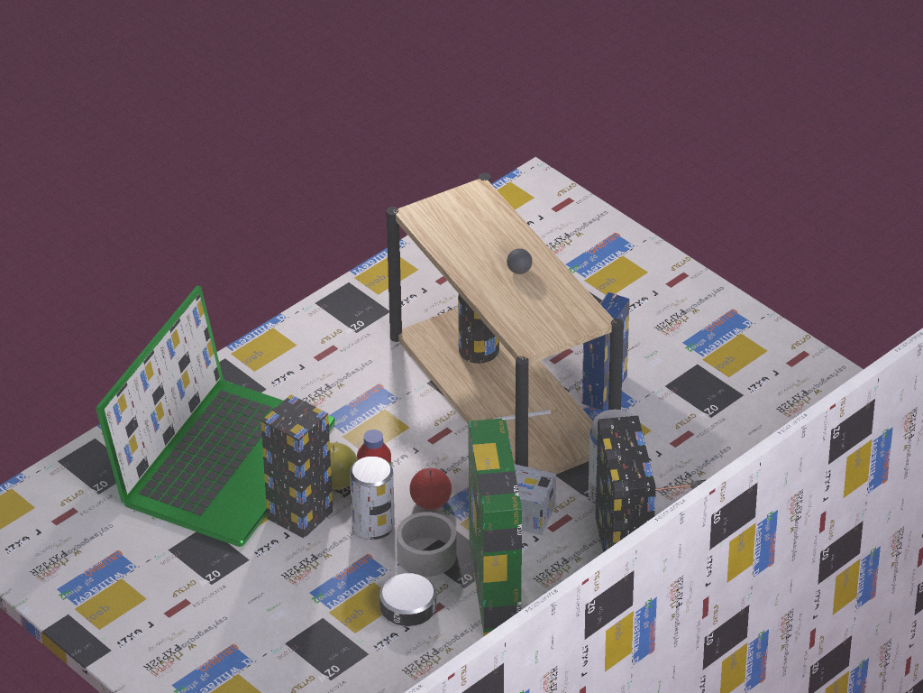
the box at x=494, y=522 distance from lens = 5.02 m
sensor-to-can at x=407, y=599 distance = 5.19 m
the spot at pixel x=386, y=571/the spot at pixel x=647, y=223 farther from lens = the spot at pixel x=647, y=223
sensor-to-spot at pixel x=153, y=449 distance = 5.43 m
